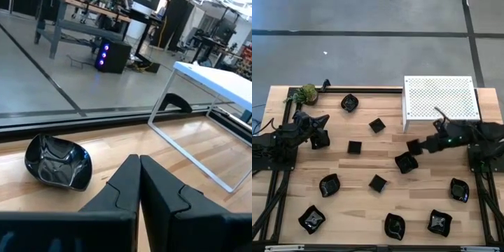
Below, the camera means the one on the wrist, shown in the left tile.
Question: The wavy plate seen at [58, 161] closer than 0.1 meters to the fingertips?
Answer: No

